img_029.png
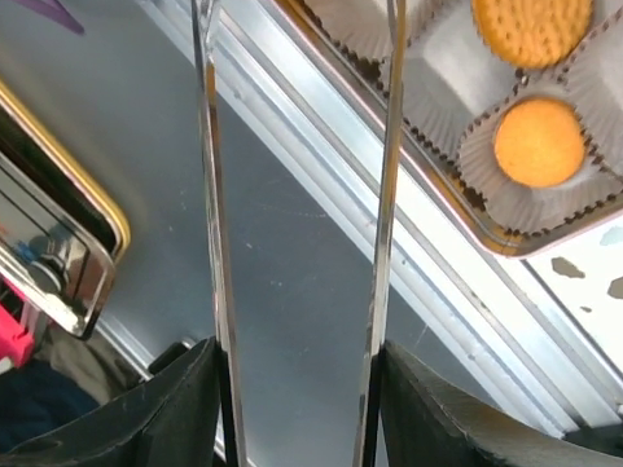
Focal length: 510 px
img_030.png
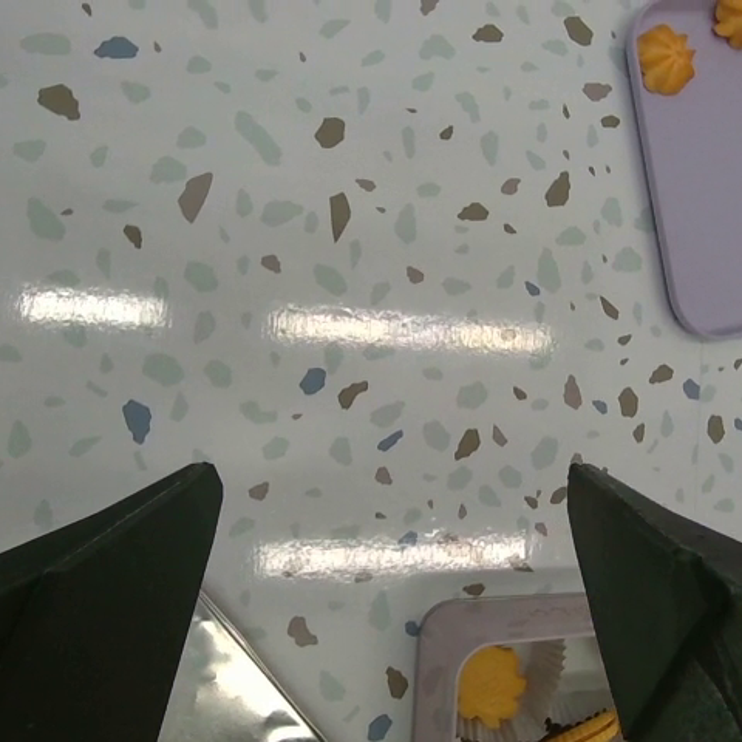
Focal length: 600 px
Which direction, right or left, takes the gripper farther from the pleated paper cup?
left
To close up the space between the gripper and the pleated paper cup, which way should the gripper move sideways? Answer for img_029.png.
right
